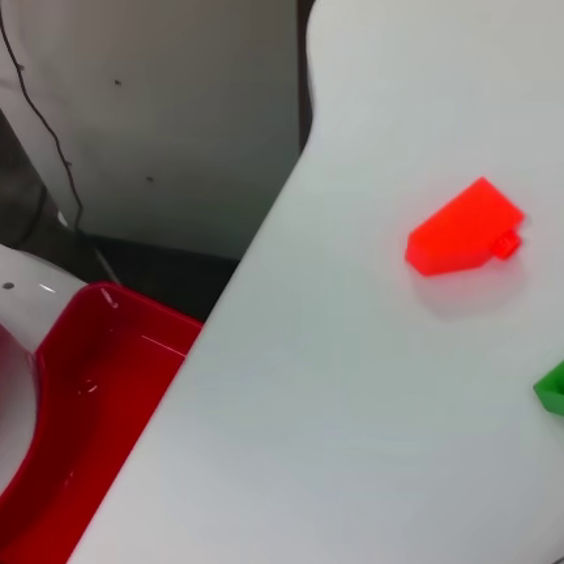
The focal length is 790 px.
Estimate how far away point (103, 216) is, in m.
1.063
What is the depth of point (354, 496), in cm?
22.7
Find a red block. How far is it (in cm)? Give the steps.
Position in the image: (464, 229)
Opposite edges: (422, 274), (512, 202)
Size in pixels = √((512 − 422)² + (274 − 202)²) = 115 px
Real size ≈ 3.5 cm
Distance from the camera = focal length × real size ÷ size in pixels = 790 × 3.5 ÷ 115 = 24.0 cm
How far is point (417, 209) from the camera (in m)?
0.261
